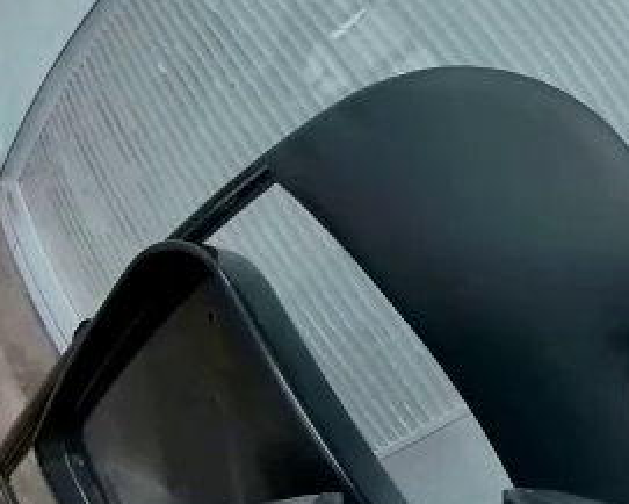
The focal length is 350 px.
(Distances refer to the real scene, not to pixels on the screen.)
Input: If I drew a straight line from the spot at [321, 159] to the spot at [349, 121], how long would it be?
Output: Roughly 3.0 centimetres
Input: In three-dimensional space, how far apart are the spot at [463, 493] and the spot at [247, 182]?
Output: Roughly 55.1 centimetres
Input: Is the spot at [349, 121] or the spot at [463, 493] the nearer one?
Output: The spot at [349, 121]
